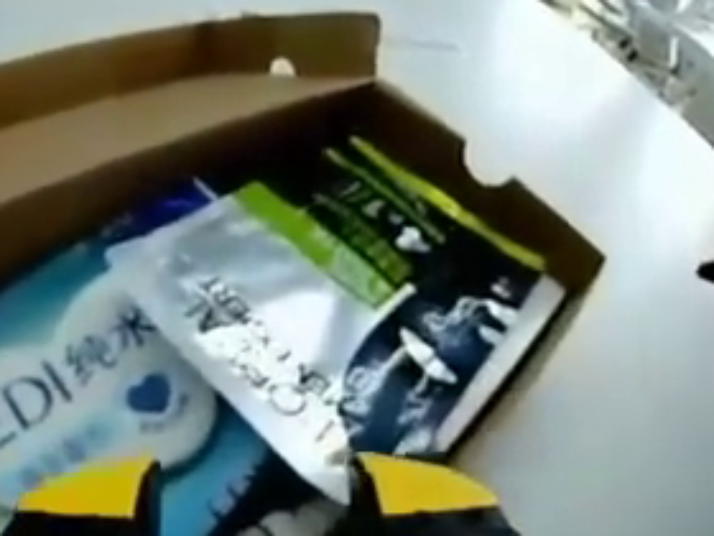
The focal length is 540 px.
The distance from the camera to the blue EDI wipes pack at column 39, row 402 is 15 centimeters.
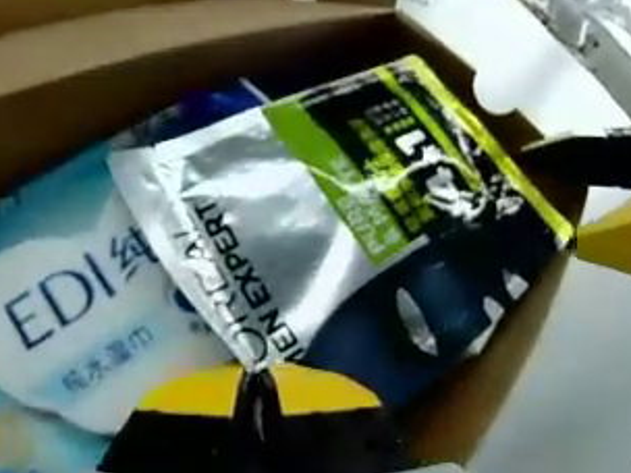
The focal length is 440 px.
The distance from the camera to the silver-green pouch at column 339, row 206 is 15 centimeters.
